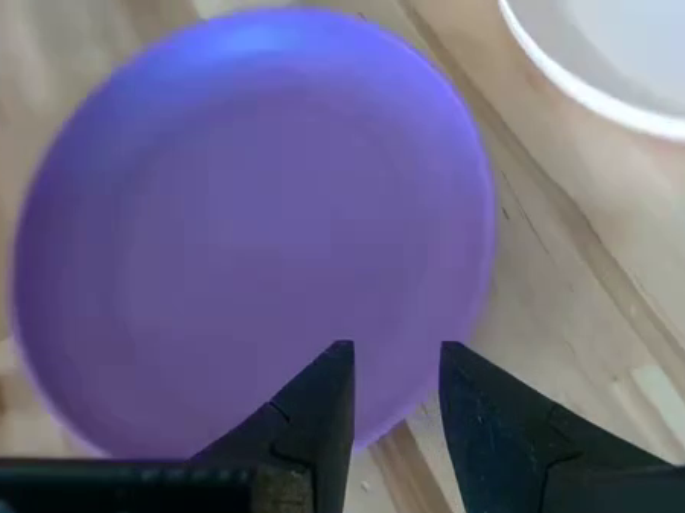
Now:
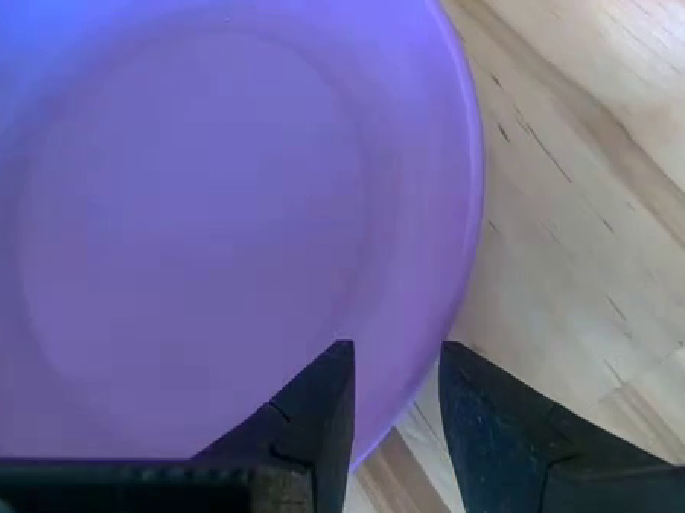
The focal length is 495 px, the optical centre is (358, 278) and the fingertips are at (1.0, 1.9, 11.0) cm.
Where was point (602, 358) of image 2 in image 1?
[560, 385]
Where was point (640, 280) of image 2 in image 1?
[589, 330]
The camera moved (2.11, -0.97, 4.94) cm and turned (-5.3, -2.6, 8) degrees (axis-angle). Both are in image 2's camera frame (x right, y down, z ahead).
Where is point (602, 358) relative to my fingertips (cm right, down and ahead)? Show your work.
Same point in image 1: (560, 385)
Lens distortion: small
With the camera's turn undone = (560, 385) rotated by (5.3, 2.6, -8) degrees = (594, 309)
Parallax in y = 309 - 358 = -49 px
Pixels from centre = 309 - 278 = 31 px
Depth = (focal length * move down - pixels from centre * move ahead) / parallax = (495 * (-0.97) - 31 * 4.94) / (-49) = (-480.15 - 153.14) / (-49) = -633.29 / (-49) = 12.9 cm
Right of the camera = (x - centre x) * depth / focal length = (602 - 358) * 12.9 / 495 = 6.4 cm
Down from the camera = (y - centre y) * depth / focal length = (358 - 278) * 12.9 / 495 = 2.1 cm
Offset = (right, down, depth) - fingertips = (6.4, 2.1, 12.9) - (1.0, 1.9, 11.0) = (5.4, 0.2, 1.9) cm
Between the fingers? no
